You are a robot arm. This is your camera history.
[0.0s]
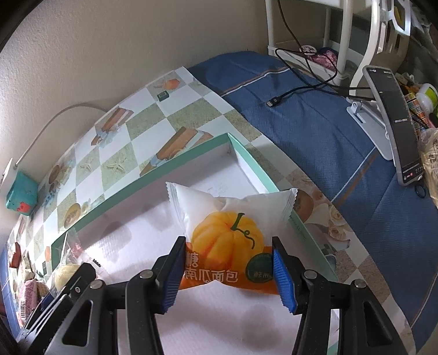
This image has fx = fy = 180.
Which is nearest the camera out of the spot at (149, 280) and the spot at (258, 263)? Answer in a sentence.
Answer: Between the spot at (149, 280) and the spot at (258, 263), the one that comes first in depth is the spot at (149, 280).
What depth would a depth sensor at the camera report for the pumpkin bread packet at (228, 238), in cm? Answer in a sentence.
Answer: The distance between the camera and the pumpkin bread packet at (228, 238) comes out to 9.8 cm.
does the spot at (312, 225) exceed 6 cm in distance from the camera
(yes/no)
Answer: Yes
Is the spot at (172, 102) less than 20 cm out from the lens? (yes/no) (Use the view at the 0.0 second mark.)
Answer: No
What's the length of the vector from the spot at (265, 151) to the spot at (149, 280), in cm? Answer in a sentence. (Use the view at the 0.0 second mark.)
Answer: The distance from the spot at (265, 151) to the spot at (149, 280) is 17.1 cm.
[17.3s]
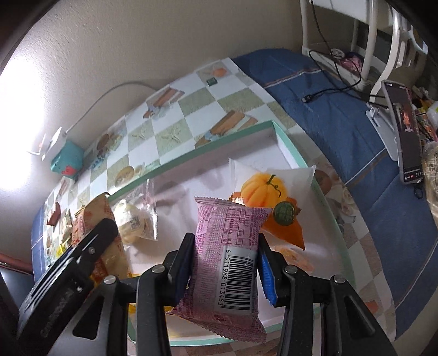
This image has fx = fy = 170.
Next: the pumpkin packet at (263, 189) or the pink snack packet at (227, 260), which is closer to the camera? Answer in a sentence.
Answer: Of the pumpkin packet at (263, 189) and the pink snack packet at (227, 260), the lower depth value goes to the pink snack packet.
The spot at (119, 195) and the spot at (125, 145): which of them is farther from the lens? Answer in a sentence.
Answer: Between the spot at (119, 195) and the spot at (125, 145), the greater distance from the camera belongs to the spot at (125, 145).
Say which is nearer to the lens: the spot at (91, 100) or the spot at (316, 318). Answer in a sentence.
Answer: Between the spot at (91, 100) and the spot at (316, 318), the one more in the foreground is the spot at (316, 318).
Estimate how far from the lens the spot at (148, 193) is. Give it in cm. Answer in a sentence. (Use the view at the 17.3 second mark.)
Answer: Looking through the camera, the spot at (148, 193) is about 20.9 cm away.
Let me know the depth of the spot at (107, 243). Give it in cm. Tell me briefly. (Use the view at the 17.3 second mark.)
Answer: The spot at (107, 243) is at a depth of 10.2 cm.
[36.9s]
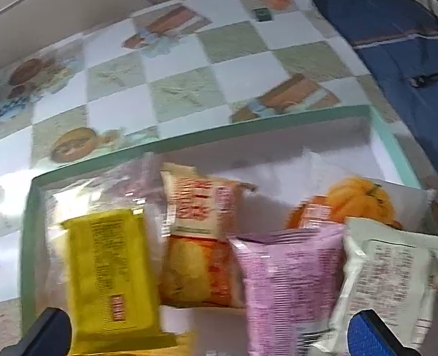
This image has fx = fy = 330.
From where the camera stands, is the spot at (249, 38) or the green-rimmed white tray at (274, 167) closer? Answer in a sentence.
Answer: The nearer to the camera, of the spot at (249, 38) and the green-rimmed white tray at (274, 167), is the green-rimmed white tray at (274, 167).
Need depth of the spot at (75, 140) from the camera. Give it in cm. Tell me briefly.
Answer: The spot at (75, 140) is at a depth of 29.4 cm.
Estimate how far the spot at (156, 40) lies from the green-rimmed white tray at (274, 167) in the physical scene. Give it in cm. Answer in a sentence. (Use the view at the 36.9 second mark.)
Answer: The Euclidean distance from the green-rimmed white tray at (274, 167) to the spot at (156, 40) measures 21.3 cm.
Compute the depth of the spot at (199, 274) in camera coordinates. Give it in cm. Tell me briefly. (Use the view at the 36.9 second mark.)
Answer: The spot at (199, 274) sits 18.2 cm from the camera.
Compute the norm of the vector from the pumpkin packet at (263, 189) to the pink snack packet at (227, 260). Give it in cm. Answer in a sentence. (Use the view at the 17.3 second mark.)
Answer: In the real scene, the pumpkin packet at (263, 189) and the pink snack packet at (227, 260) are separated by 7.8 cm, point to point.
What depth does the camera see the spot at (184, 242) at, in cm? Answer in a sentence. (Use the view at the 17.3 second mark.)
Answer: The camera is separated from the spot at (184, 242) by 10.0 cm.
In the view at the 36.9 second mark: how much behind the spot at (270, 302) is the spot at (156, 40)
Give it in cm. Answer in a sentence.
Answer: Relative to the camera, the spot at (156, 40) is deeper than the spot at (270, 302) by 19.7 cm.
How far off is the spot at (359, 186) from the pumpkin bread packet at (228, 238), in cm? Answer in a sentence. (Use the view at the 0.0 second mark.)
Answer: The distance of the pumpkin bread packet at (228, 238) from the spot at (359, 186) is about 16.1 cm.
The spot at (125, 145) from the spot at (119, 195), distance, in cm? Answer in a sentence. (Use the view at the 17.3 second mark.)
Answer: In the real scene, the spot at (125, 145) and the spot at (119, 195) are separated by 14.0 cm, point to point.
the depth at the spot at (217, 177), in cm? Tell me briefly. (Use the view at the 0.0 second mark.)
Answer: The depth of the spot at (217, 177) is 18.7 cm.
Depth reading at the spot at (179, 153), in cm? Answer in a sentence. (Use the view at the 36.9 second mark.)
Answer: By my estimate, the spot at (179, 153) is 25.2 cm from the camera.
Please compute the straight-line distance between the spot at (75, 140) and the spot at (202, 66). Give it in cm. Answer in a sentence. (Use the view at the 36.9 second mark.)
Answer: The spot at (202, 66) lies at a distance from the spot at (75, 140) of about 14.4 cm.
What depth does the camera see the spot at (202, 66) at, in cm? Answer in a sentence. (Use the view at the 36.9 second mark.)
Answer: By my estimate, the spot at (202, 66) is 32.4 cm from the camera.
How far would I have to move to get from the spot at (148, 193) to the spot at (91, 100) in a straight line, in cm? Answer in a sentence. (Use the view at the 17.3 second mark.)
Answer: A straight line from the spot at (148, 193) to the spot at (91, 100) would be 31.0 cm long.
